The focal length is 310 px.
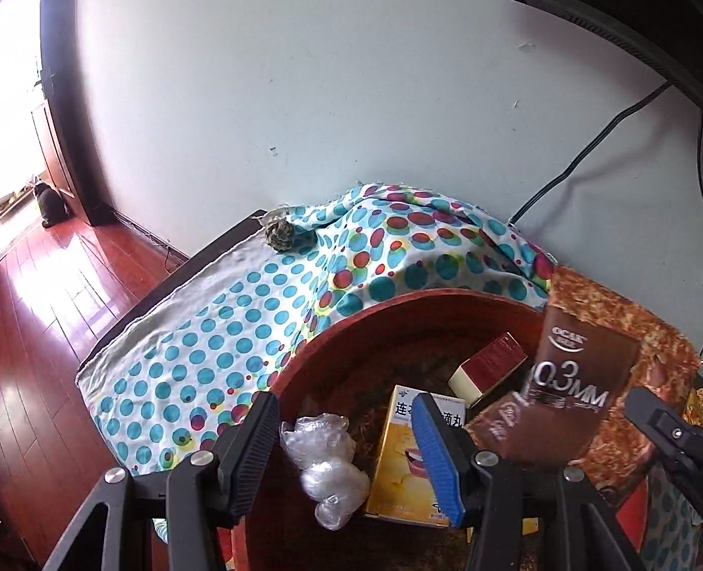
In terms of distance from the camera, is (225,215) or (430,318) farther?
(225,215)

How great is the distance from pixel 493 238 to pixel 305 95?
35.4 cm

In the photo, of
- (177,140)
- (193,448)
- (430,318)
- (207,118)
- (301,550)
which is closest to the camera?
(301,550)

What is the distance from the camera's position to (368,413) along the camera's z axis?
0.207m

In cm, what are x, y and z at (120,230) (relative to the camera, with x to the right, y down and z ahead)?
(-123.5, -32.9, 131.3)

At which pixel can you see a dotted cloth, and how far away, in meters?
(228, 320), 0.429 meters

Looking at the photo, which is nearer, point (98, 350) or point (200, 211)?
point (98, 350)

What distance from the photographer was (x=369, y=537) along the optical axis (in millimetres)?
145

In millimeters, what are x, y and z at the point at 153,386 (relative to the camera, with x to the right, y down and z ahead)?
(-268, 130, 340)

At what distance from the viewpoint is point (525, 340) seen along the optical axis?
9.90 inches

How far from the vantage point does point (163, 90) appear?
558 mm

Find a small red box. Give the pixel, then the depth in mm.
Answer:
[493, 368], 208 mm

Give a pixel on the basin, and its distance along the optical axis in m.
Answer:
(329,330), 0.209 m

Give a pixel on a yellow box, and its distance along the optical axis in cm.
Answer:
[410,466], 15.5 cm

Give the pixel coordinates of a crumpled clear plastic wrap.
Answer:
(327,466)

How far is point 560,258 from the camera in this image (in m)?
0.361

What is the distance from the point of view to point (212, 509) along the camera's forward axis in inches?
2.16

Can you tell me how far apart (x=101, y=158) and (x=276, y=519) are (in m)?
1.593

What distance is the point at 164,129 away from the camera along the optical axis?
0.648 m

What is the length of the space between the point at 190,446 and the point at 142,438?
0.237ft

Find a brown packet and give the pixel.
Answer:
(576,386)

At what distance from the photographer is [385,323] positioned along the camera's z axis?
236mm

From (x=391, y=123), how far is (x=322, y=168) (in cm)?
15.2
